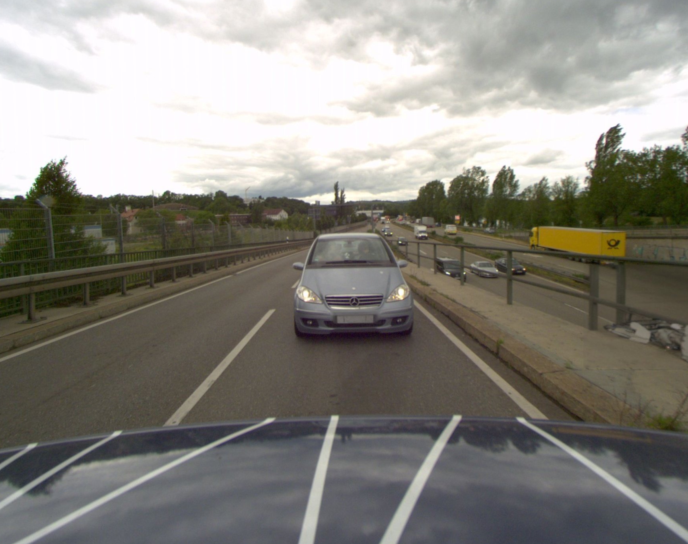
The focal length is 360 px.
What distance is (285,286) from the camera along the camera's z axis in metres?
12.0

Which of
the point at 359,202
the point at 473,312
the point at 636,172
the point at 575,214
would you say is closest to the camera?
the point at 473,312

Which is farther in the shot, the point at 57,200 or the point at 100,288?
the point at 57,200

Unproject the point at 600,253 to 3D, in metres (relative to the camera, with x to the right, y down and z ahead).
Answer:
(28.44, -2.24, 41.29)

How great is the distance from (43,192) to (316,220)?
5965 centimetres

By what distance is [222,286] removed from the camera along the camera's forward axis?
481 inches

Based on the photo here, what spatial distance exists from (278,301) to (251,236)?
1626cm

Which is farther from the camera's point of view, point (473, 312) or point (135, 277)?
point (135, 277)

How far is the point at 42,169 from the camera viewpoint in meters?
10.2

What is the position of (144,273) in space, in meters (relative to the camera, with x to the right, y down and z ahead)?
(-5.35, 0.03, 9.53)

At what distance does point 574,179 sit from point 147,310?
90.9 meters

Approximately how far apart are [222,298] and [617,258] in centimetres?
4365

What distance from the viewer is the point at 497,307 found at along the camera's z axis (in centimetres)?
709

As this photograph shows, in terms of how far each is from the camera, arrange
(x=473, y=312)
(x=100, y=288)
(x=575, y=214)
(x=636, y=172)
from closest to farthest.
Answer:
(x=473, y=312) < (x=100, y=288) < (x=636, y=172) < (x=575, y=214)

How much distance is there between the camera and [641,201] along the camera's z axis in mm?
48159

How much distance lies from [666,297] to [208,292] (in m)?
16.5

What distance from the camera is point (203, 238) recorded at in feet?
52.9

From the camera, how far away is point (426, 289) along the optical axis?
9322 mm

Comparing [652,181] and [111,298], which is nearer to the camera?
[111,298]

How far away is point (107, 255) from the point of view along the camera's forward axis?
9541 mm

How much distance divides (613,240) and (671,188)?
29.2 metres

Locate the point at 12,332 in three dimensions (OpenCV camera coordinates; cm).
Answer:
(-564, 101, 611)

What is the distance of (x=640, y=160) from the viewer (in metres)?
49.1
